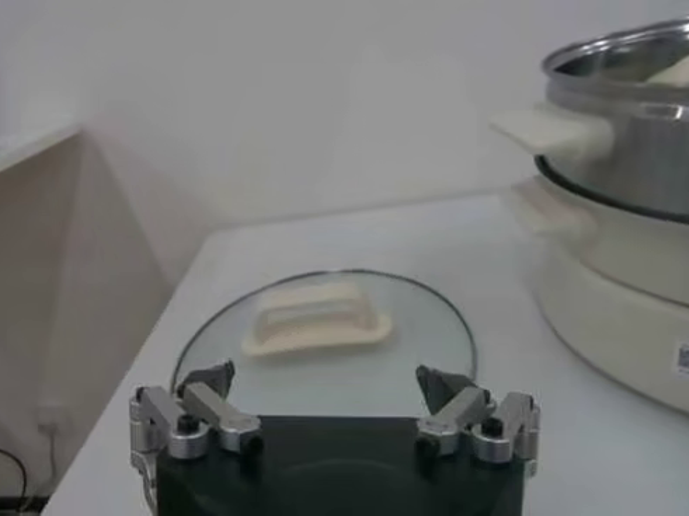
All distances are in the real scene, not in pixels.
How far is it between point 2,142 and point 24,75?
0.361 feet

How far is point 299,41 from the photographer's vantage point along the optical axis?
23.94 inches

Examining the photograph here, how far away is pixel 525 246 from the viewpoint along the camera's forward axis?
1.798 ft

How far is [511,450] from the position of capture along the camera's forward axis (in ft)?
0.484

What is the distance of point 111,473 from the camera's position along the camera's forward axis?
1.173ft

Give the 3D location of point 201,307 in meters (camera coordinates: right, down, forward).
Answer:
(-0.173, 0.060, 0.545)

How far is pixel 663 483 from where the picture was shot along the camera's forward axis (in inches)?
11.55

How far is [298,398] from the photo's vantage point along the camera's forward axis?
0.390m

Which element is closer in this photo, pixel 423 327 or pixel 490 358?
pixel 490 358

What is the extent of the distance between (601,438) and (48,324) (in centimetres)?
91.7

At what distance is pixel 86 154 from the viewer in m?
0.690

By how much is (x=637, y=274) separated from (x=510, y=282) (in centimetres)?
18.9

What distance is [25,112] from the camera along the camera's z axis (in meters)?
0.663

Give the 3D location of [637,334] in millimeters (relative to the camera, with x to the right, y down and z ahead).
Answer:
(194, 51, 320)

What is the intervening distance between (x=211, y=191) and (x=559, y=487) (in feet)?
1.941

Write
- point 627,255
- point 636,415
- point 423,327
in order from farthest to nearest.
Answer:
point 423,327, point 636,415, point 627,255

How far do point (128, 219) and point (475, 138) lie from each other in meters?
0.555

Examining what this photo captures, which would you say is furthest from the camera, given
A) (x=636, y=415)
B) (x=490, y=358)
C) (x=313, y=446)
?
(x=490, y=358)

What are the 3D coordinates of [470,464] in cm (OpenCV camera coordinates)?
(3.8, 6.2, 14.2)

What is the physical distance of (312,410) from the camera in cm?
37.7

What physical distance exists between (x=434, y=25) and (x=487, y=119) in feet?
0.469

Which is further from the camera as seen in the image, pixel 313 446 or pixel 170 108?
pixel 170 108

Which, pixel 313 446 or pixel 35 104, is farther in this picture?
pixel 35 104
